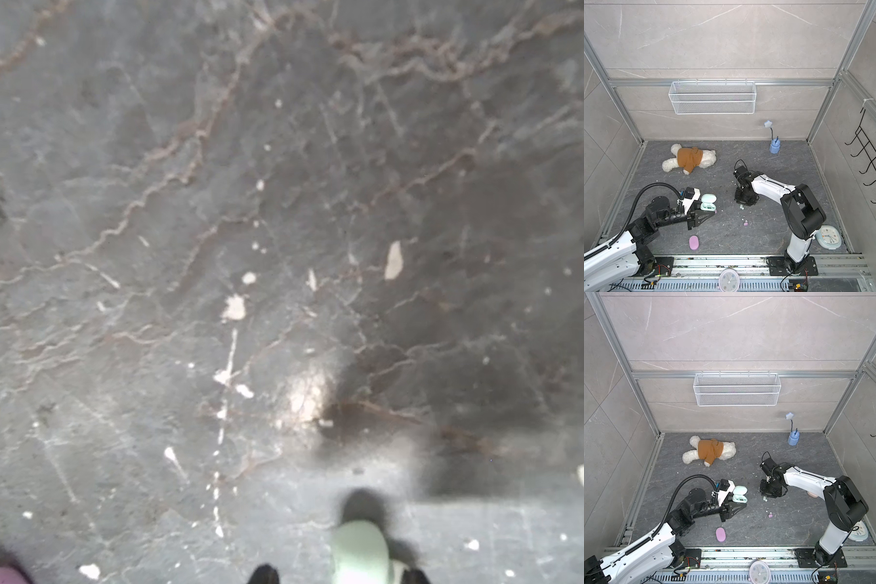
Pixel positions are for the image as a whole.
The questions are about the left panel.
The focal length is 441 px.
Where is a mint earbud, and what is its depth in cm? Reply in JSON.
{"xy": [358, 569], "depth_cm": 11.2}
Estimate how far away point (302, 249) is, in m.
0.091
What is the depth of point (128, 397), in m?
0.117
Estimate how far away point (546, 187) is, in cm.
7.8
